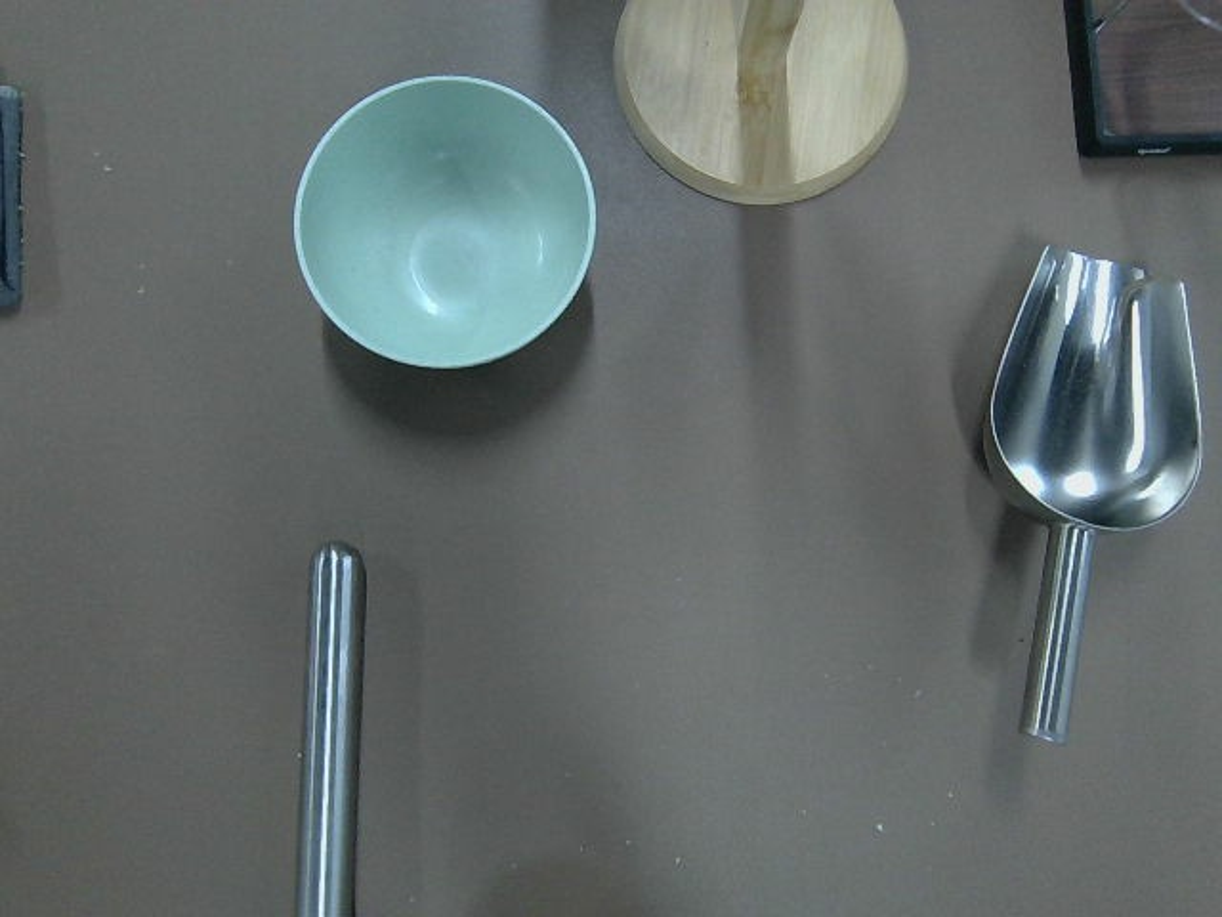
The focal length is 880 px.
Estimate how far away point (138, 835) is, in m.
0.420
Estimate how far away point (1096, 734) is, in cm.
42.4
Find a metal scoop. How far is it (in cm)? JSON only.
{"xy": [1093, 428], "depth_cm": 41.6}
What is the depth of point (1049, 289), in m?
0.428
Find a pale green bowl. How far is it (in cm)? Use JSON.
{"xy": [443, 218], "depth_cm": 44.4}
